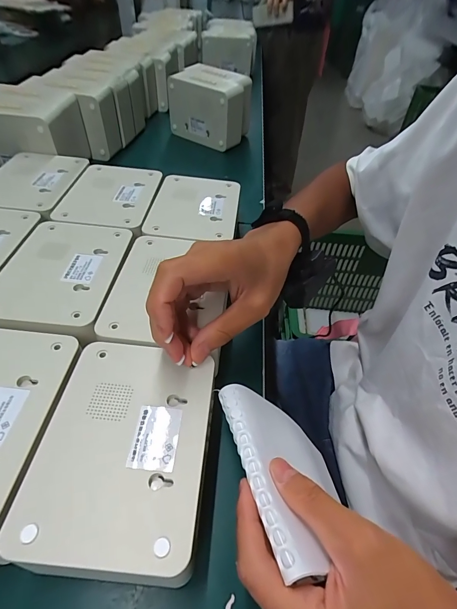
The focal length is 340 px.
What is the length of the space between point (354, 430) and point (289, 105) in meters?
1.36

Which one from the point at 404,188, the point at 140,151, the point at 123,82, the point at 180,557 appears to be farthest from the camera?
the point at 140,151

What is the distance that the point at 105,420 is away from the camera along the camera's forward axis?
0.739ft

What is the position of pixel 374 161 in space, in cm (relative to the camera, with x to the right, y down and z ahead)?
(15.3, -15.0, 35.2)

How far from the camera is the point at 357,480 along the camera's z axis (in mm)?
398

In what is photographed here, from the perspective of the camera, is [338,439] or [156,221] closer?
[156,221]

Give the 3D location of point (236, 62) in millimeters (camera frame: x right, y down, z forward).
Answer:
(22, -679, 942)

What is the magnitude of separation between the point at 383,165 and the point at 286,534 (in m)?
0.33

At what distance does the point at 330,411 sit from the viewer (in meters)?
0.46

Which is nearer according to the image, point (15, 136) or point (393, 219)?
point (393, 219)

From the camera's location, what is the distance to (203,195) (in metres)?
0.43

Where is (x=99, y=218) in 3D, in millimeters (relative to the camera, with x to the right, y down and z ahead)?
(-141, -95, 369)

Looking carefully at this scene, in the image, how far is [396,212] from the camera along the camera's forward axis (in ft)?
1.12

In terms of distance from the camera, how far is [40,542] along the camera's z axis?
177 mm

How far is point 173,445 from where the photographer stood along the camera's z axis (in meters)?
0.22

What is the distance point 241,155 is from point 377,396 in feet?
1.76

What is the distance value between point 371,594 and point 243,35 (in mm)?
1147

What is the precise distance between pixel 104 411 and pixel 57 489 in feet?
0.17

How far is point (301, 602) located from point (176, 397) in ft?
0.44

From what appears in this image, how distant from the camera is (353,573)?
0.17m

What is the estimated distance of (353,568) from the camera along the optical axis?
16.7 centimetres

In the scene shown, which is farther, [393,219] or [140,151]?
[140,151]

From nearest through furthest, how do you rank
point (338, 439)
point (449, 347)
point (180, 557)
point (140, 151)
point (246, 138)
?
point (180, 557), point (449, 347), point (338, 439), point (140, 151), point (246, 138)
